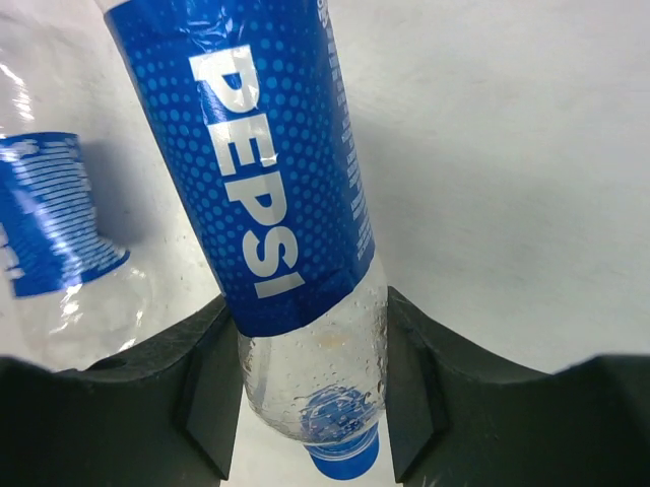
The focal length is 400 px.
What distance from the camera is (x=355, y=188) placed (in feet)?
0.339

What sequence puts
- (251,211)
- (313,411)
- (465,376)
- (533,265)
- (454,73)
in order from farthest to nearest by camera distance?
(533,265)
(454,73)
(313,411)
(251,211)
(465,376)

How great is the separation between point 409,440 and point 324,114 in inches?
2.94

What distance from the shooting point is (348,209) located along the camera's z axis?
10.0 cm

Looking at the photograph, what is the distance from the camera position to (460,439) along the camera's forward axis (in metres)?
0.061

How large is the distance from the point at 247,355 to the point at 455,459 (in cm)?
6.5

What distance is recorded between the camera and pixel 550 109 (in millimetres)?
212

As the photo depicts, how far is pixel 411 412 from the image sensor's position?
87 millimetres

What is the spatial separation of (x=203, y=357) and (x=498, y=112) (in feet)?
0.660

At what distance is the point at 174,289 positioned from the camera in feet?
0.832

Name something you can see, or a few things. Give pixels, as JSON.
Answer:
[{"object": "clear blue-labelled plastic bottle", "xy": [289, 194]}]

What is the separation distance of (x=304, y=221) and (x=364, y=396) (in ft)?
0.208

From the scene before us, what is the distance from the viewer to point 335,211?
9.6 cm

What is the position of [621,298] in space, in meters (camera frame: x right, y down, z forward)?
(0.178, 0.034, 0.236)

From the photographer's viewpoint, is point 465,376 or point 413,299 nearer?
point 465,376

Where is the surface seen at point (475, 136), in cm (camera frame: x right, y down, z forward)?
(8.4, -5.8, 21.8)

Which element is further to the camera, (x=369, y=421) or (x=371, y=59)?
(x=371, y=59)

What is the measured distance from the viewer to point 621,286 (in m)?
0.234
